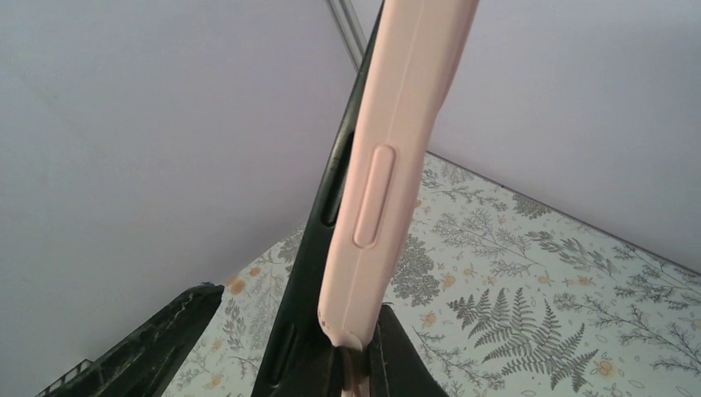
At what distance from the camera does the spot at pixel (154,92) appear? Give it in m. 0.524 m
At what distance from the camera does the spot at pixel (48,216) appear? Give it in m. 0.523 m
At what distance from the camera does the spot at pixel (570,122) appear? Give it in m. 0.378 m
At what distance from the camera does the spot at pixel (674,79) appear? Give it in m. 0.272 m
At what distance from the camera does the spot at pixel (88,19) appear? Give it in m. 0.455 m
At what distance from the camera does the spot at pixel (27,327) appear? Give it in m. 0.575 m
What's the depth to the spot at pixel (356,24)? Give it in m. 0.607 m
Distance from the spot at pixel (27,327) to the spot at pixel (570,122)? Give it in m. 0.841 m
